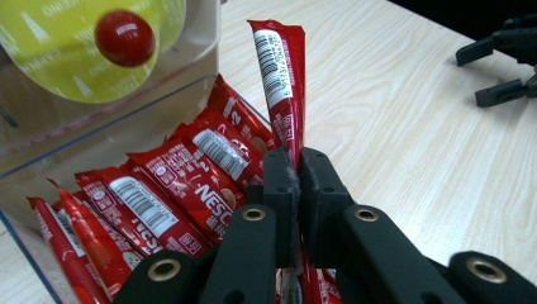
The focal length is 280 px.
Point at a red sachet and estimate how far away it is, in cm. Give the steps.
Location: (169, 162)
Edge pixels: (173, 198), (202, 170)
Size in the image = √((202 - 173)² + (198 - 170)²) = 40 px
Real size ≈ 2.1 cm
Depth = focal length × real size / size in the image = 280 × 2.1 / 40 = 14.7 cm
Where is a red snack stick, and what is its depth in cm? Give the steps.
Location: (226, 103)
Edge pixels: (231, 124), (249, 108)
Size in the image = √((249 - 231)² + (124 - 108)²) = 24 px
Real size ≈ 1.4 cm
Depth = focal length × real size / size in the image = 280 × 1.4 / 24 = 16.3 cm
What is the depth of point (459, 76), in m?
0.362
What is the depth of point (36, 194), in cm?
12.5
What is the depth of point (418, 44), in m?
0.398
